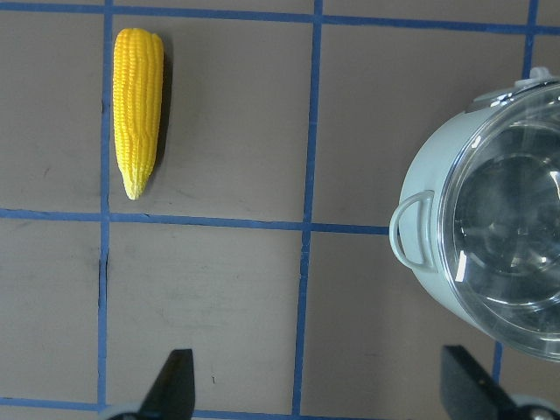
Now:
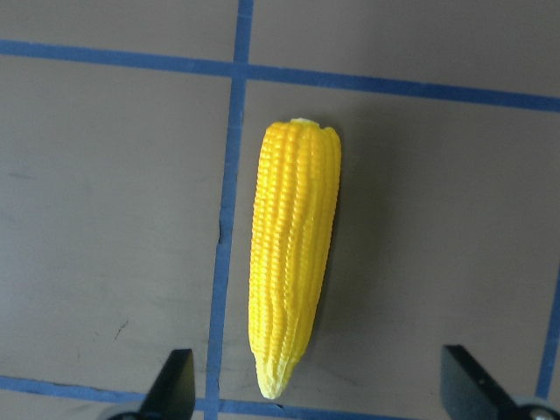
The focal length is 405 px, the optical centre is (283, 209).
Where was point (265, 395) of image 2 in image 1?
[129, 196]
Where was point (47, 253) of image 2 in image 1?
[2, 126]
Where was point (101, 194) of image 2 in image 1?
[32, 88]
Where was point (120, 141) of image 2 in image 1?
[42, 55]
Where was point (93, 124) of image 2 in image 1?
[26, 47]
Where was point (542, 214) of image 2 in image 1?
[292, 81]
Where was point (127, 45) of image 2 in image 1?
[44, 0]
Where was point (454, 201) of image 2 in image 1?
[239, 77]
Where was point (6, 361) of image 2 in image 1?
out of view
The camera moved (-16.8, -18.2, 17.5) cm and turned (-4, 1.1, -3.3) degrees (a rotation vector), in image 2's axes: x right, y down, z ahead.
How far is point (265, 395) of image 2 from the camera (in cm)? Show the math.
Match in image 1: (129, 196)
Lens distortion: small
Corrected for the turn = (129, 196) rotated by (4, -1.1, 3.3) degrees = (121, 158)
Parallax in y = 158 - 395 = -237 px
Pixels from centre = 158 - 209 = -51 px
Depth = (focal length × move down - pixels from centre × move ahead) / parallax = (405 × (-18.2) - (-51) × 17.5) / (-237) = (-7371 - (-892.5)) / (-237) = -6478.5 / (-237) = 27.3 cm
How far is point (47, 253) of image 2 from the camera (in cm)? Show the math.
Match in image 1: (2, 126)
Lens distortion: small
Corrected for the turn = (2, 126) rotated by (4, -1.1, 3.3) degrees = (-9, 78)
Parallax in y = 78 - 253 = -175 px
Pixels from centre = 78 - 209 = -131 px
Depth = (focal length × move down - pixels from centre × move ahead) / parallax = (405 × (-18.2) - (-131) × 17.5) / (-175) = (-7371 - (-2292.5)) / (-175) = -5078.5 / (-175) = 29.0 cm
